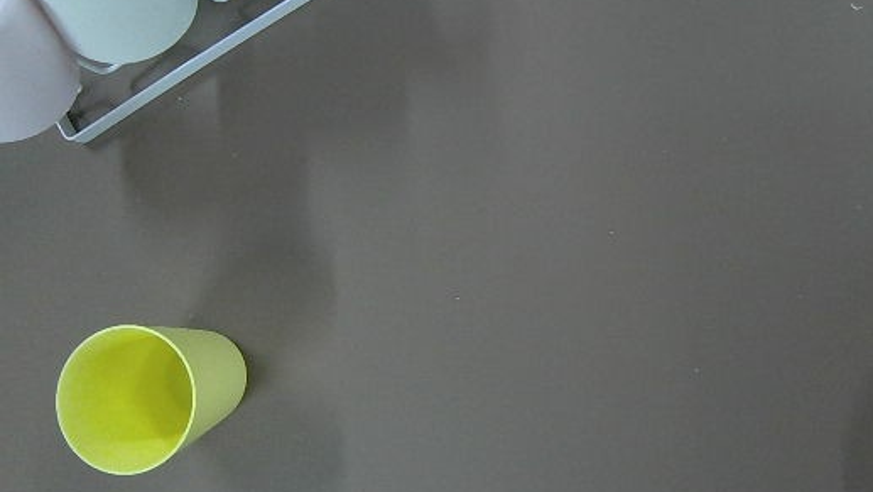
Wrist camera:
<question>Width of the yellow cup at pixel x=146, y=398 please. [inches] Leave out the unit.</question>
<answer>3.8</answer>
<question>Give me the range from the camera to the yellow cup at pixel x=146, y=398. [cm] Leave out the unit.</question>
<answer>44.8</answer>
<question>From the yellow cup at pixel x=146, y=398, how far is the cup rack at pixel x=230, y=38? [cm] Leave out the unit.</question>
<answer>21.7</answer>
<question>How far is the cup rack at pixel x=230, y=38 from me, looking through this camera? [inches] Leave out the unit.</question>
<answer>18.9</answer>
